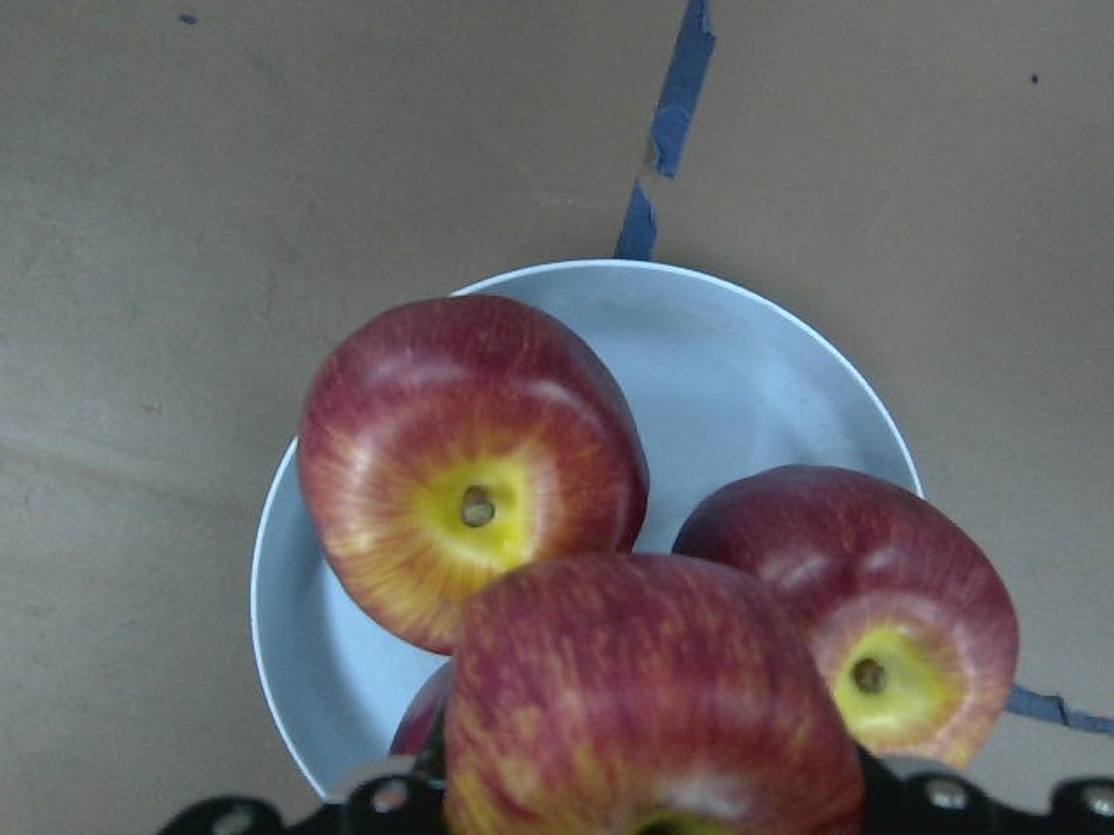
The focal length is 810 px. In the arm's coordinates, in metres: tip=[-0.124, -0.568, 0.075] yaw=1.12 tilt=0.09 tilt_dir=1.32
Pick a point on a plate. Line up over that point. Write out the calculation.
Plate: at (737, 390)
Where the gripper would land: (581, 595)
Gap right in the picture ≈ 0.044 m
Gap up in the picture ≈ 0.059 m
Picture right, in the arm's axes = (cos(yaw), sin(yaw)) = (cos(1.12), sin(1.12)) = (0.436, 0.900)
Picture up, in the arm's axes = (-sin(yaw), cos(yaw)) = (-0.900, 0.436)
Move = gap right × picture right + gap up × picture up = 0.044 × (0.436, 0.900) + 0.059 × (-0.900, 0.436) = (-0.034, 0.065) m
New position = tip + move = (-0.124, -0.568) + (-0.034, 0.065) = (-0.158, -0.503) m
Length of the move = √((-0.034)² + 0.065²) = 0.073 m
Lined up to begin with (within 0.02 m)? 0.073 ≥ 0.02, so no
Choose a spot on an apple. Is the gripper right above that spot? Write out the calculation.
Apple: at (902, 609)
Where the gripper would land: (581, 595)
Gap right in the picture ≈ 0.060 m
Gap up in the picture ≈ 0.017 m
Picture right, in the arm's axes = (cos(yaw), sin(yaw)) = (cos(1.12), sin(1.12)) = (0.436, 0.900)
Picture up, in the arm's axes = (-sin(yaw), cos(yaw)) = (-0.900, 0.436)
Move = gap right × picture right + gap up × picture up = 0.060 × (0.436, 0.900) + 0.017 × (-0.900, 0.436) = (0.011, 0.061) m
New position = tip + move = (-0.124, -0.568) + (0.011, 0.061) = (-0.113, -0.507) m
Length of the move = √(0.011² + 0.061²) = 0.062 m
Lined up (within 0.02 m)? 0.062 ≥ 0.02, so no
